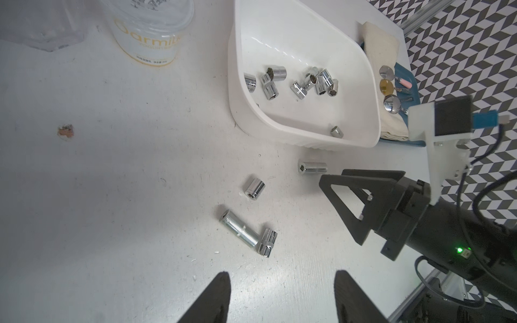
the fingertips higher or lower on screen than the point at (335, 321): higher
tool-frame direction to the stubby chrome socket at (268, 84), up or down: up
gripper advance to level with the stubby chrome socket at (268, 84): 229 mm
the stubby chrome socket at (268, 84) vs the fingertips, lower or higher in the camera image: higher
